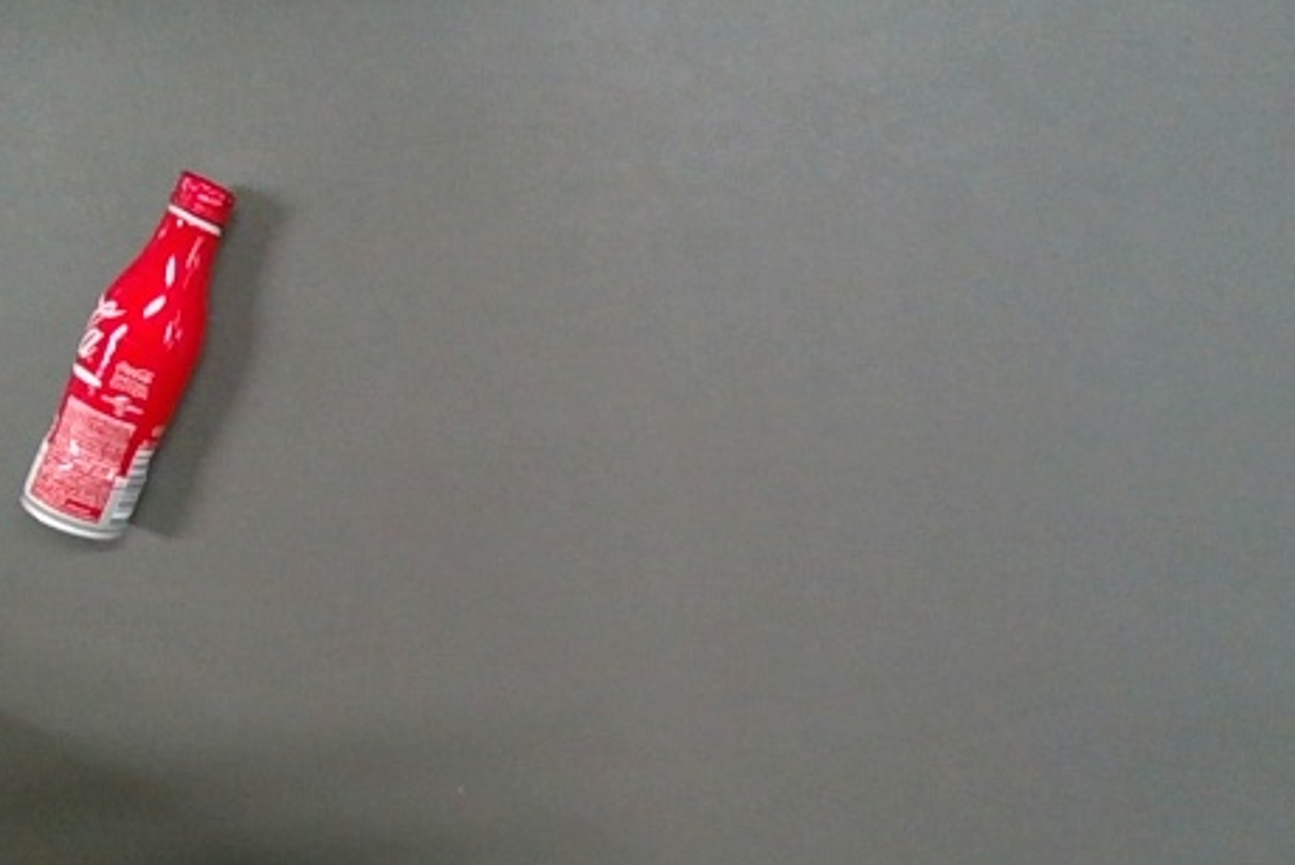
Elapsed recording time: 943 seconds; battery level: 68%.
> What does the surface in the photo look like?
It is a plain grey surface with no pattern.
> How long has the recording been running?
The recording has been running for 943 seconds.
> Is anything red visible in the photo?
Yes, there is.
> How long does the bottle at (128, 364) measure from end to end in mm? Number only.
194
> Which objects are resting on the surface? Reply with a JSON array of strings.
["bottle"]
